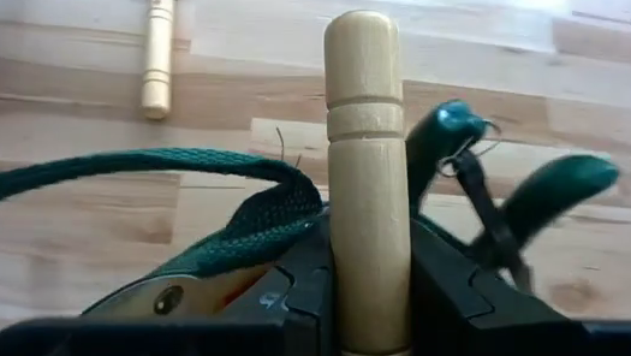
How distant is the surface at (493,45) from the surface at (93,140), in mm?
Roughly 309 mm.
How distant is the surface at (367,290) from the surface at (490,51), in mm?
Roughly 300 mm.
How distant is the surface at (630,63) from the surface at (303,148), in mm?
Roughly 309 mm.
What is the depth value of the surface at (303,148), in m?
Roughly 0.265 m.
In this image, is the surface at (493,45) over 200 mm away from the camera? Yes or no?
Yes.
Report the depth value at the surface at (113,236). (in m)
Roughly 0.231 m.
